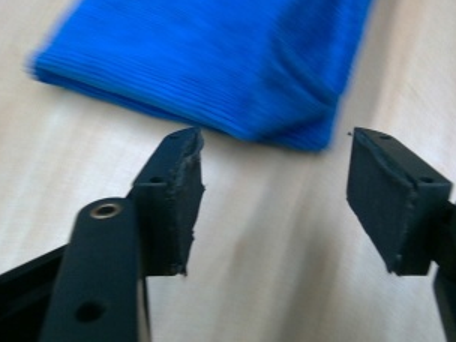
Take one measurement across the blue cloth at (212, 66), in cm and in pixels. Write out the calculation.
Physical size ≈ 15.1 cm
Edges: (33, 66), (350, 66)
Size in pixels = 350 − 33 = 317 px
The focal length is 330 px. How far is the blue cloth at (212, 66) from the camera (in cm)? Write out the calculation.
Distance = focal length × physical size ÷ size in pixels = 330 × 15.1 ÷ 317 = 15.7 cm
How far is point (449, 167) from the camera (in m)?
0.134
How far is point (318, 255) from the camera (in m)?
0.124
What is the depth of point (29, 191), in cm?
14.5
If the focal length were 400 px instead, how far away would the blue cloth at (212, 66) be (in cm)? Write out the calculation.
Distance = focal length × physical size ÷ size in pixels = 400 × 15.1 ÷ 317 = 19.1 cm
